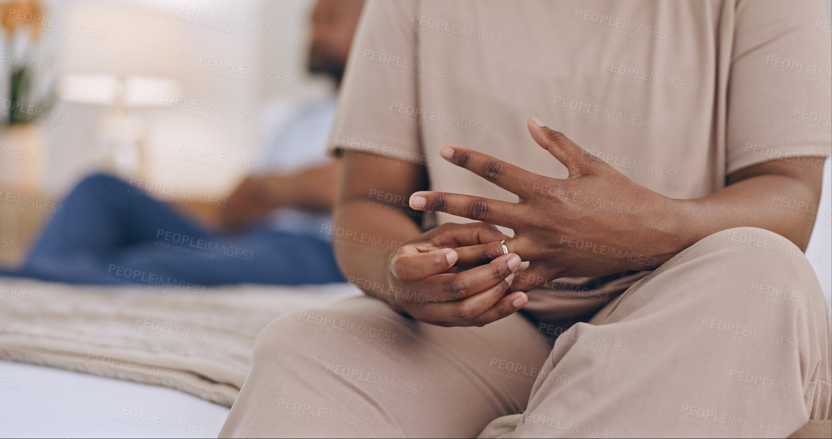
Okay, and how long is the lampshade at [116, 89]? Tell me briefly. 0.33 m or so.
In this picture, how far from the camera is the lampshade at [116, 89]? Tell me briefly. Maybe 2.17 m.
